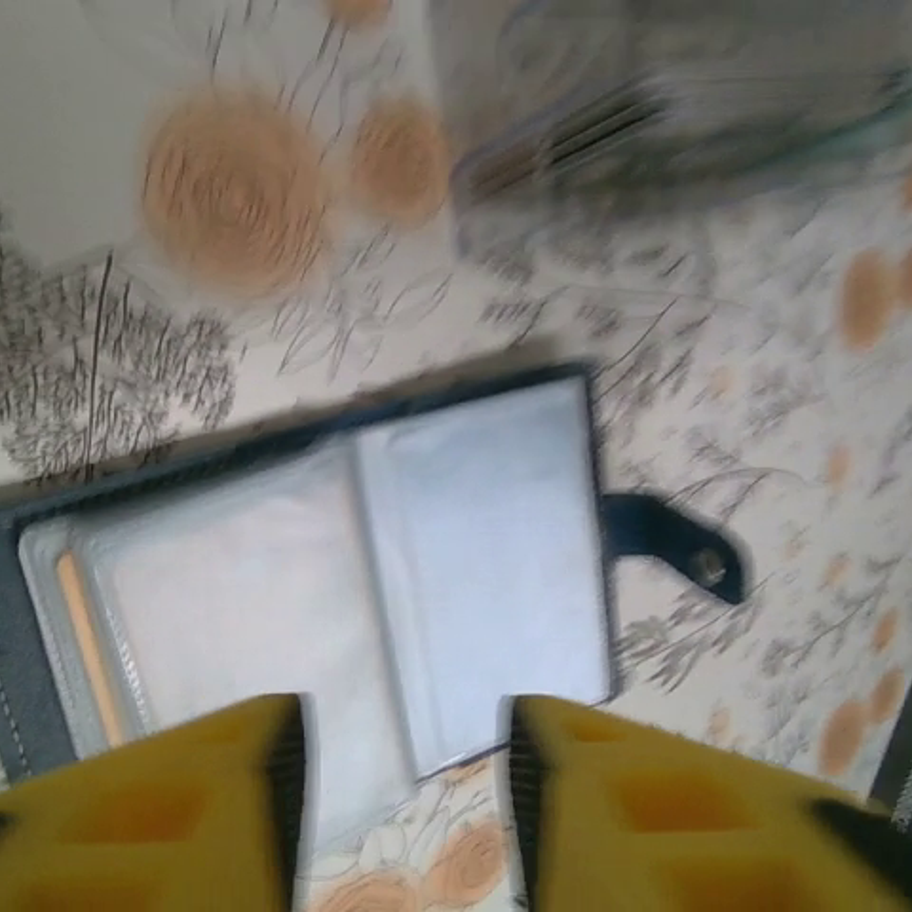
The tan strip at (69,574) lies ahead of the gripper tips, along the gripper axis, by 4.5 cm.
Measured against the claw, the tan strip at (69,574) lies left.
